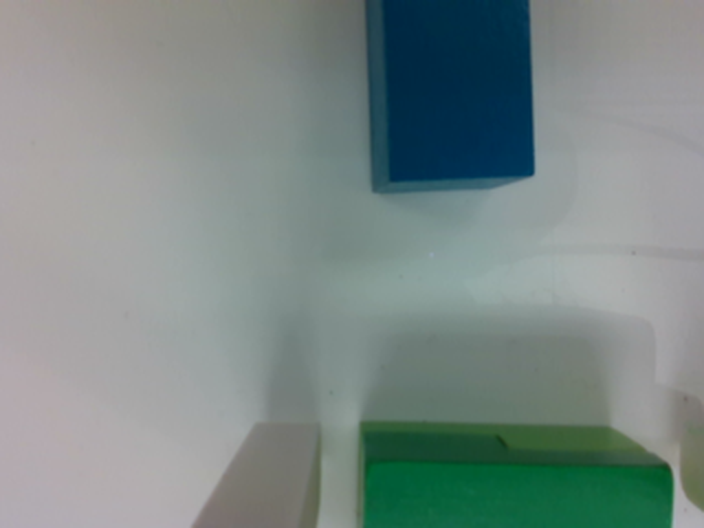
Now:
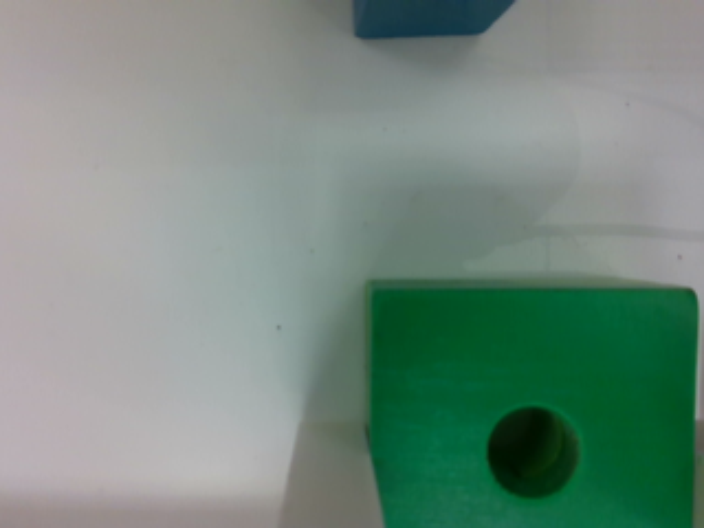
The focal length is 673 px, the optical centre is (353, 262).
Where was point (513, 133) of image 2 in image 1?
[524, 280]
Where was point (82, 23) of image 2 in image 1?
[115, 176]
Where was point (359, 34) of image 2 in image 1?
[377, 190]
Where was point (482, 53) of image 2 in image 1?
[495, 206]
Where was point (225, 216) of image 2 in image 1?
[247, 358]
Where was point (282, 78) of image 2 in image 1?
[304, 228]
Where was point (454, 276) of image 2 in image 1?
[467, 417]
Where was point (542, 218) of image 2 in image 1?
[552, 362]
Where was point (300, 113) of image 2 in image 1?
[320, 261]
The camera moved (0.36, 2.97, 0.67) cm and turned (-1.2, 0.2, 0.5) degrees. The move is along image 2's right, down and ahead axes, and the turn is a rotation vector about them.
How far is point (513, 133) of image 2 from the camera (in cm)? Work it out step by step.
Match in image 1: (524, 280)
Lens distortion: small
Corrected for the turn = (524, 280) rotated by (1.2, -0.2, -0.5) degrees = (522, 264)
Shift in y = 264 - 133 = 131 px
Pixels from centre = 264 - 262 = 2 px
Depth = (focal length * move down - pixels from centre * move ahead) / shift = (673 * 2.97 - 2 * 0.67) / 131 = (1998.81 - 1.34) / 131 = 1997.47 / 131 = 15.2 cm
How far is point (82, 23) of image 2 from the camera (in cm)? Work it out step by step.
Match in image 1: (115, 176)
Lens distortion: small
Corrected for the turn = (115, 176) rotated by (1.2, -0.2, -0.5) degrees = (111, 164)
Shift in y = 164 - 23 = 141 px
Pixels from centre = 164 - 262 = -98 px
Depth = (focal length * move down - pixels from centre * move ahead) / shift = (673 * 2.97 - (-98) * 0.67) / 141 = (1998.81 - (-65.66)) / 141 = 2064.47 / 141 = 14.6 cm
